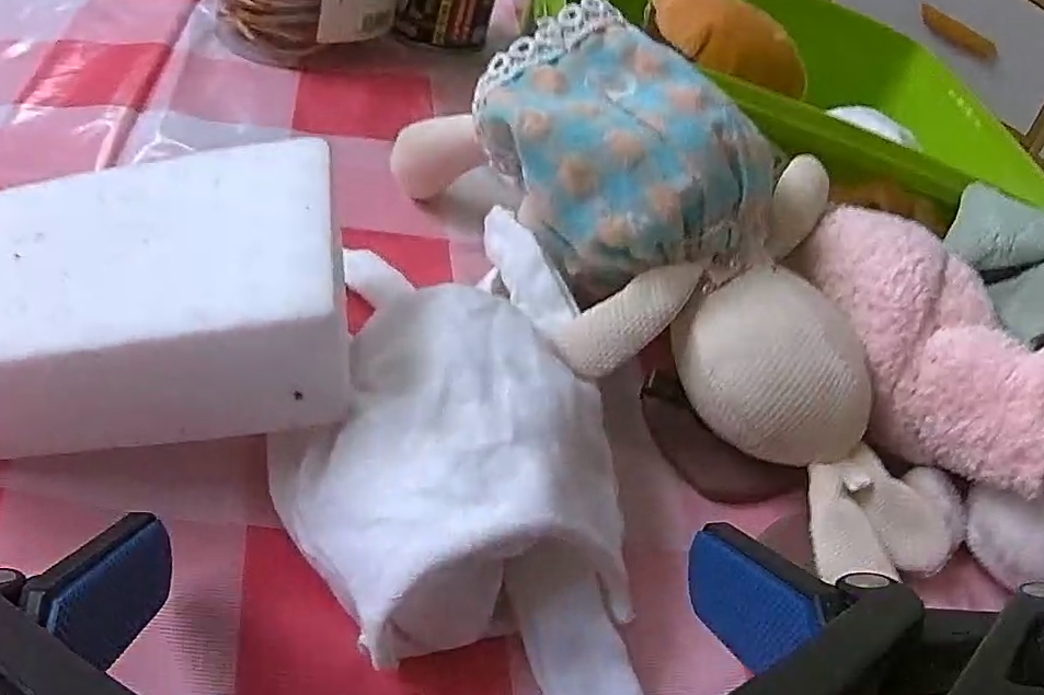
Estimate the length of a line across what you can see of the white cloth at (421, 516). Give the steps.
True size ≈ 6.7 cm
Edges: (294, 540), (615, 480)
Apparent size = √((615 - 294)² + (540 - 480)²) = 327 px
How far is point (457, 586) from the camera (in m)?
0.142
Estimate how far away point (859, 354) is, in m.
0.198
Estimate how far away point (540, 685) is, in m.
0.155
